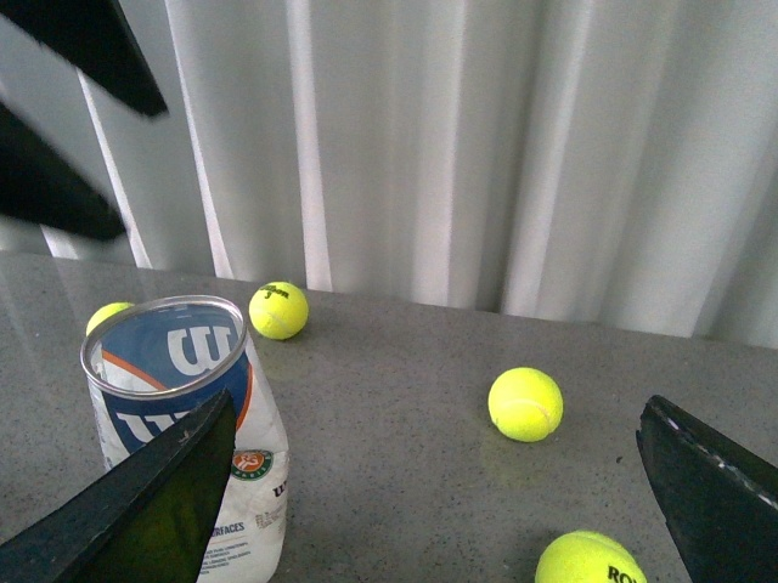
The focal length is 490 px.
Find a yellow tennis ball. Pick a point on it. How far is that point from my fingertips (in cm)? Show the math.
Where the fingertips would meet: at (427, 406), depth: about 10.0 cm
Yellow tennis ball: at (525, 397), depth: about 43.0 cm
Forward = object depth - fingertip depth = 43.0 - 10.0 = 33.0 cm
Right of the fingertips: about 11.3 cm
Down from the fingertips: about 6.7 cm
Straight-line distance = sqrt(forward^2 + right^2 + down^2) = sqrt(33.0^2 + 11.3^2 + 6.7^2) = 35.5 cm
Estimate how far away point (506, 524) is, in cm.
38.4
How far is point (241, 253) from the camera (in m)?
0.695
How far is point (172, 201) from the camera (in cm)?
68.4
